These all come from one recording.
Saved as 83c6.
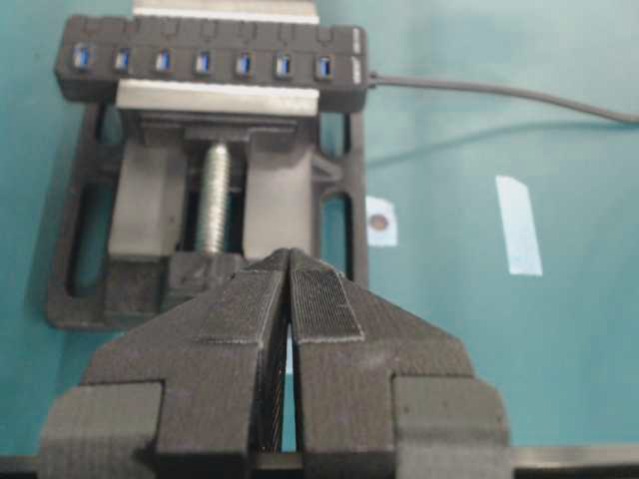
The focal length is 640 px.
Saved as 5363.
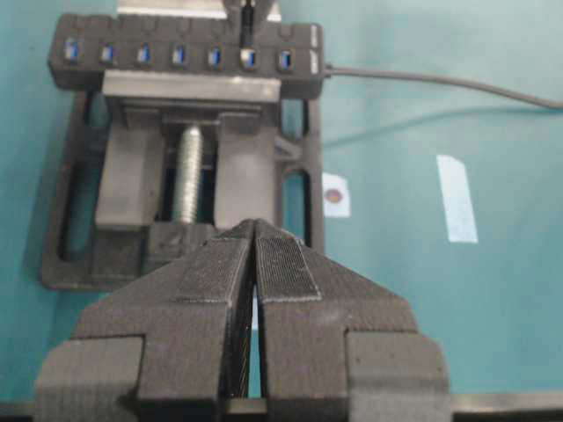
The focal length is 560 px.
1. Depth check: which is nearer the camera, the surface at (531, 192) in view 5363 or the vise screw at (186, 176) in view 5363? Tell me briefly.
The vise screw at (186, 176) in view 5363 is closest.
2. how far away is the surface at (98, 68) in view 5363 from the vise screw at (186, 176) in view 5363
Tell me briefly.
Looks like 7.9 cm.
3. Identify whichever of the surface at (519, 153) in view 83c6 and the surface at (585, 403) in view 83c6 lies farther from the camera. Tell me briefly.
That's the surface at (519, 153) in view 83c6.
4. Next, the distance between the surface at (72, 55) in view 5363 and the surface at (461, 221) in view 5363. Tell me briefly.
I'd say 24.5 cm.
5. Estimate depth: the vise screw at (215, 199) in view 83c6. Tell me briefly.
29.3 cm.
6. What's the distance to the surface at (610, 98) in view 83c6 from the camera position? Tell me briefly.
That's 39.5 cm.
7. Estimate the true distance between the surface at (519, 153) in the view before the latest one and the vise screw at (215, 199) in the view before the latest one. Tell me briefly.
That's roughly 18.6 cm.
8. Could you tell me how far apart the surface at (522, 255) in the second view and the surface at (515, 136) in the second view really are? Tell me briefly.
Approximately 8.7 cm.
